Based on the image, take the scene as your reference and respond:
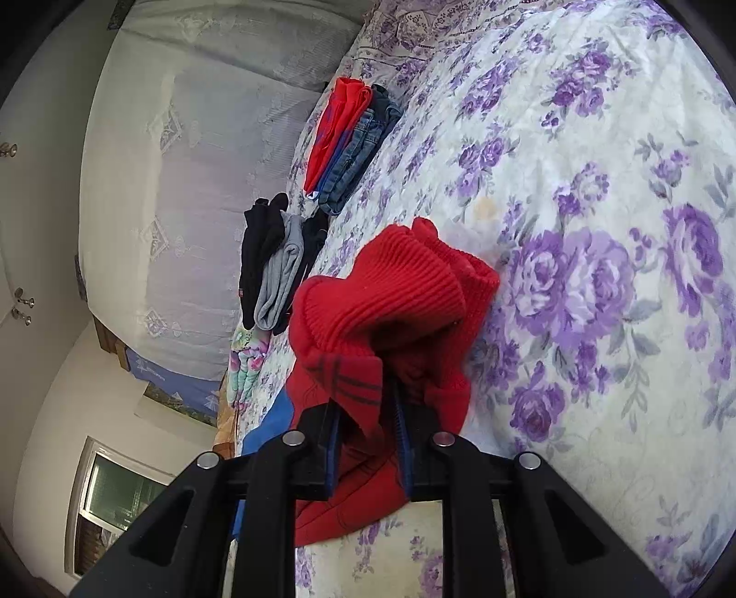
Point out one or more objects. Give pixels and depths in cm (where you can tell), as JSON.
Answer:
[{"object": "pants", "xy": [391, 313], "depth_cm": 7.9}, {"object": "bedspread", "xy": [598, 230], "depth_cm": 5.6}, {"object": "window", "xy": [111, 497]}]

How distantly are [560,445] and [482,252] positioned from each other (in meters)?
0.078

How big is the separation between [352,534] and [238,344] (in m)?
0.709

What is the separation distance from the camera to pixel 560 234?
0.228 feet

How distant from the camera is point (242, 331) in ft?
2.468

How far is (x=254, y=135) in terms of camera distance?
2.225ft

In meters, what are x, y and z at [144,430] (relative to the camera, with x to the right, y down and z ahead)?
(-1.662, 0.858, 1.458)

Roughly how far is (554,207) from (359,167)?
17.17 inches

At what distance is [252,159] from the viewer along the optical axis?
2.430 ft

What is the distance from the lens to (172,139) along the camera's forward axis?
656 millimetres

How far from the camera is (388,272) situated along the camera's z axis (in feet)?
0.282

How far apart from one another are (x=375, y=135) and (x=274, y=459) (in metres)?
0.477

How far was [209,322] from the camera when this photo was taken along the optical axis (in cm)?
117.5

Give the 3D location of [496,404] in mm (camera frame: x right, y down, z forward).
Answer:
(39, 27, 77)

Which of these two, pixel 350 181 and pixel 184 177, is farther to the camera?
pixel 184 177

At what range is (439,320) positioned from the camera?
81mm

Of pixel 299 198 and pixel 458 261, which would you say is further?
pixel 299 198

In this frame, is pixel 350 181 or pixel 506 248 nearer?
pixel 506 248
